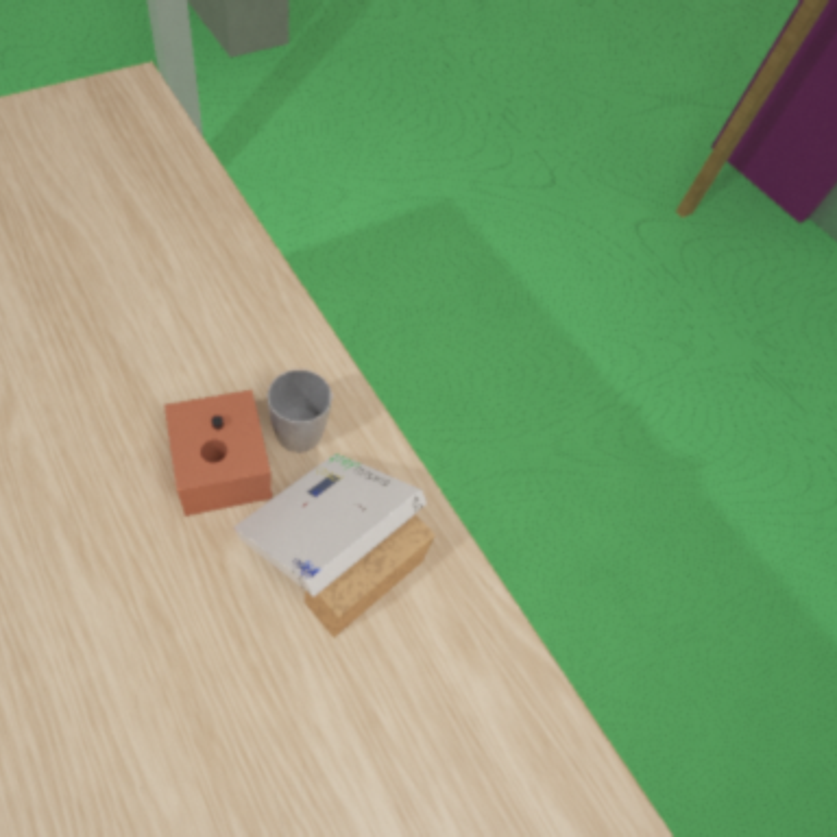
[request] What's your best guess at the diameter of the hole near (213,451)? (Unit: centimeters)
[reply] about 2.2 centimeters
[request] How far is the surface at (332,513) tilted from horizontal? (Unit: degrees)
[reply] about 39°
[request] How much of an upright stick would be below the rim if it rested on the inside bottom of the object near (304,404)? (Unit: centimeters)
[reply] about 5.4 centimeters
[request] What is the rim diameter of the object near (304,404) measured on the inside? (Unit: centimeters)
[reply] about 5.1 centimeters
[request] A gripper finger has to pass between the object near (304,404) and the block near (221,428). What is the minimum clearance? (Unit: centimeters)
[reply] about 1.0 centimeters
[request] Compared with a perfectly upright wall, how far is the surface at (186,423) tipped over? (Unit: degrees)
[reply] about 90°
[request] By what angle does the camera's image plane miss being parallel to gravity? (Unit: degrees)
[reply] about 57°
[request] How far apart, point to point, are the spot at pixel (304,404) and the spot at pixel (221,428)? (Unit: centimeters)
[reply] about 9.1 centimeters
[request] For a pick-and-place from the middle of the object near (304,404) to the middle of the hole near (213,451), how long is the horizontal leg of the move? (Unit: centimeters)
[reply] about 8.3 centimeters
